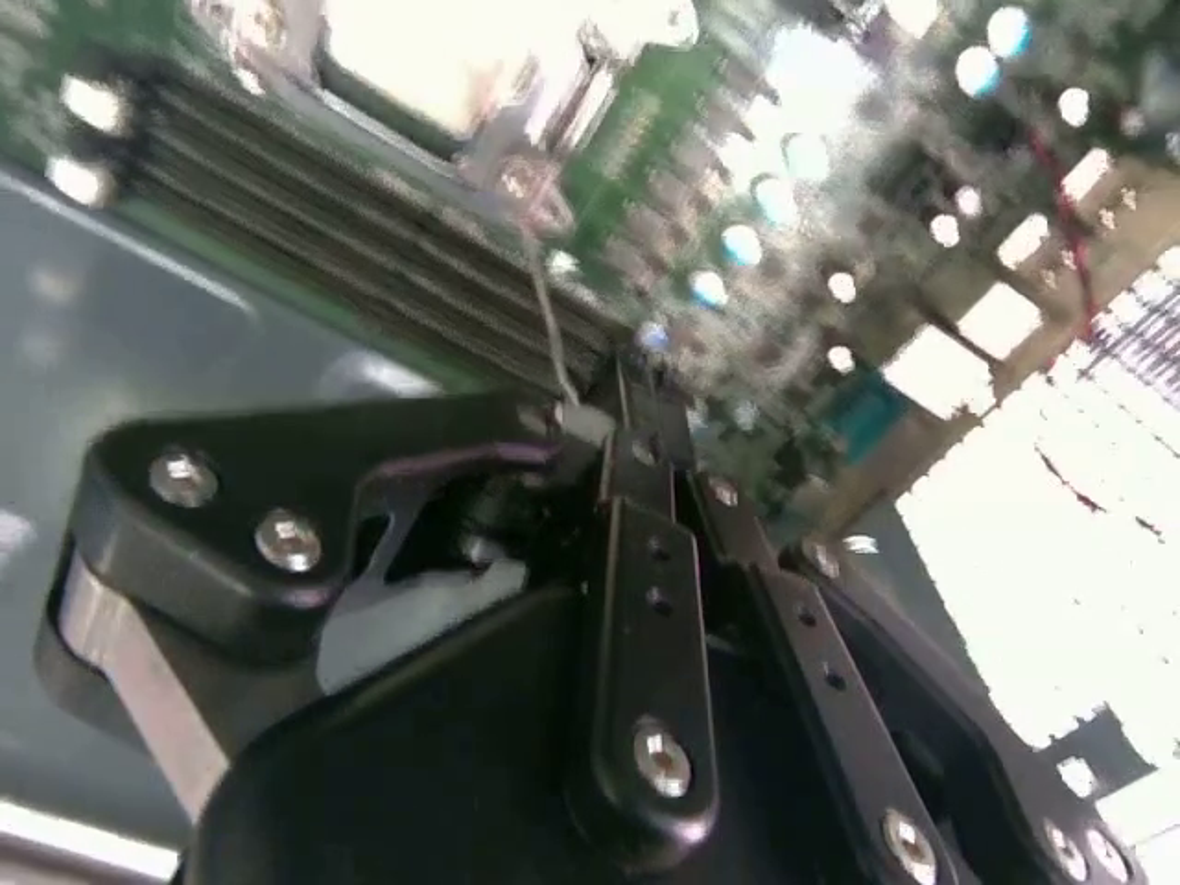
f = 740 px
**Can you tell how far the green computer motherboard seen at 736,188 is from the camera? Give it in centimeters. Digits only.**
19

